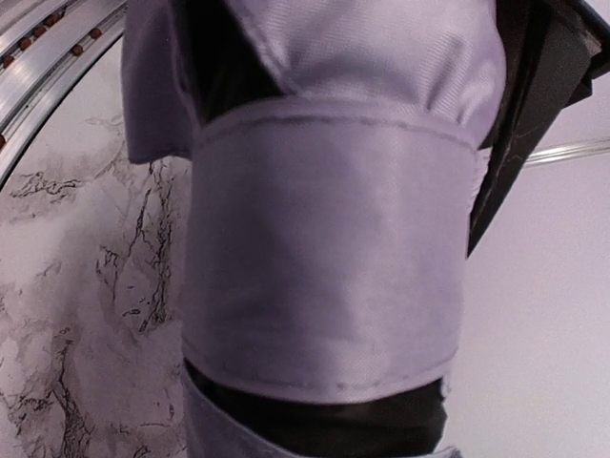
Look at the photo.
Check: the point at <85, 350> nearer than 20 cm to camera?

Yes

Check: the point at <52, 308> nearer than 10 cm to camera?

No

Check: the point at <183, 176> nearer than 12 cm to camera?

No

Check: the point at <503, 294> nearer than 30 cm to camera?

No

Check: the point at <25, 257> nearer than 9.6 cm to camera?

No

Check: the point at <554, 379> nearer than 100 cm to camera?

Yes

